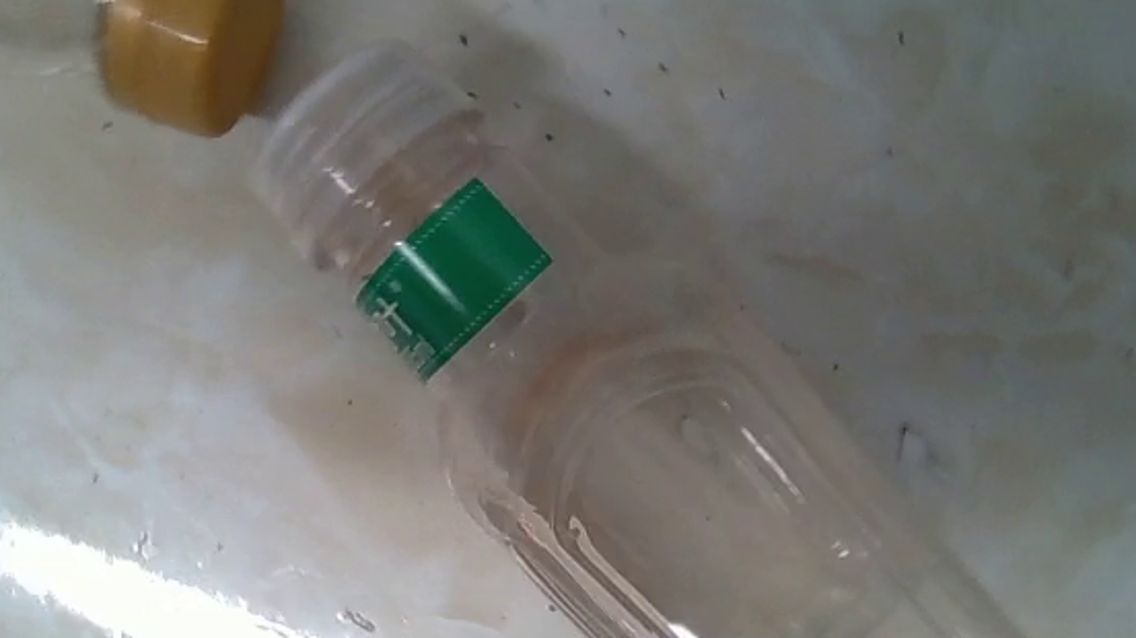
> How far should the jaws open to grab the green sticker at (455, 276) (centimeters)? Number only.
1.8
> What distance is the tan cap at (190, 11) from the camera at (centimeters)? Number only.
13.2
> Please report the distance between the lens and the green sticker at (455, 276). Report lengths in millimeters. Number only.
127
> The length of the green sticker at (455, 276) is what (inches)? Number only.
1.1
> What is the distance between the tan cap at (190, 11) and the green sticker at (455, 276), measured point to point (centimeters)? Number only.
6.3
